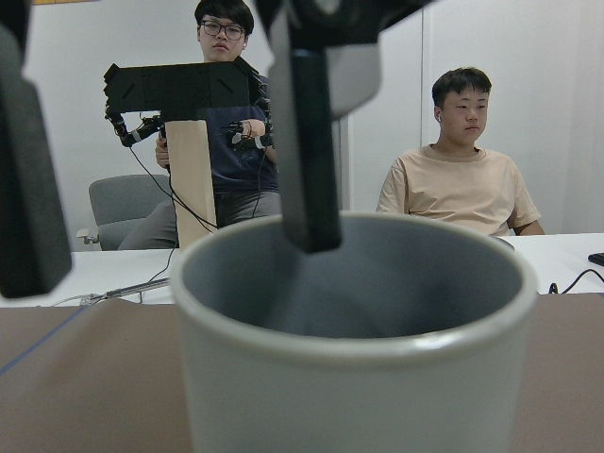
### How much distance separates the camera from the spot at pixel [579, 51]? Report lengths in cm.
Approximately 229.5cm.

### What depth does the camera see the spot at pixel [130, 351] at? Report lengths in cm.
I'd estimate 55.5cm.

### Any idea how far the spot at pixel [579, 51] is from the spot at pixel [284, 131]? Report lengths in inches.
107.8in or so.

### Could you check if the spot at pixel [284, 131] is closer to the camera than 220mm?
Yes.

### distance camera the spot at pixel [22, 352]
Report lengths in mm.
I'd say 568mm.

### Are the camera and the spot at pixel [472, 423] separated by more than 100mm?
No.

